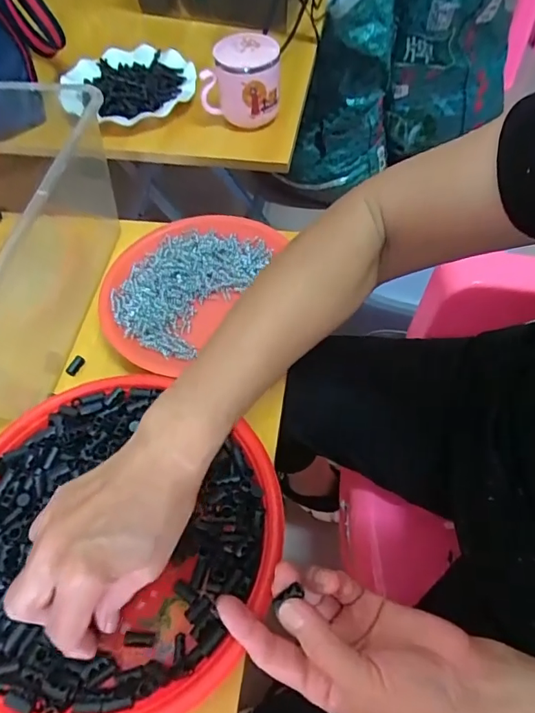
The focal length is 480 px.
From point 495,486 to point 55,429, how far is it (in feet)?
1.383

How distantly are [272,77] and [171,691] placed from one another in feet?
2.054

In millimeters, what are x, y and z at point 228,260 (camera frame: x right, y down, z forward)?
(-40, -98, 489)

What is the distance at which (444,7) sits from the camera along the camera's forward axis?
87.9cm

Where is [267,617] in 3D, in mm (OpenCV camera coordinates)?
(0, 164, 300)

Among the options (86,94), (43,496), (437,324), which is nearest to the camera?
(43,496)

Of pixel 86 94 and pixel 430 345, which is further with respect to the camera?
pixel 430 345

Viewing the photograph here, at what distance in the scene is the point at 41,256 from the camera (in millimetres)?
468

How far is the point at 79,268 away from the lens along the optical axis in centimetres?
48.9

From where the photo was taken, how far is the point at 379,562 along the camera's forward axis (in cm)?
53.3

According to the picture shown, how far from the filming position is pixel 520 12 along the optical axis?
134.6 centimetres

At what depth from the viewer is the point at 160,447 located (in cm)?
27.9

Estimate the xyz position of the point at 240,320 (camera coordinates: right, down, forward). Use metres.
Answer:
(-0.017, -0.024, 0.311)

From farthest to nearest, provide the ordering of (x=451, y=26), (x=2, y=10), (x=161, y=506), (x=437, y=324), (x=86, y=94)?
(x=451, y=26) > (x=2, y=10) > (x=437, y=324) > (x=86, y=94) > (x=161, y=506)

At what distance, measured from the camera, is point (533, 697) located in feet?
0.845

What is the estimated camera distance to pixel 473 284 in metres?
0.466

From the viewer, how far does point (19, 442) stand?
379 millimetres

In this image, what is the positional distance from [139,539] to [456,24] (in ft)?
3.606

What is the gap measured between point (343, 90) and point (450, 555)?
91.4cm

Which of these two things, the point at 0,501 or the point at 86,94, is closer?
the point at 0,501

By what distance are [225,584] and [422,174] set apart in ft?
0.965

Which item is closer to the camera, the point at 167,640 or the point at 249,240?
the point at 167,640

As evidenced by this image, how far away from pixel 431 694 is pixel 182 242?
418 mm
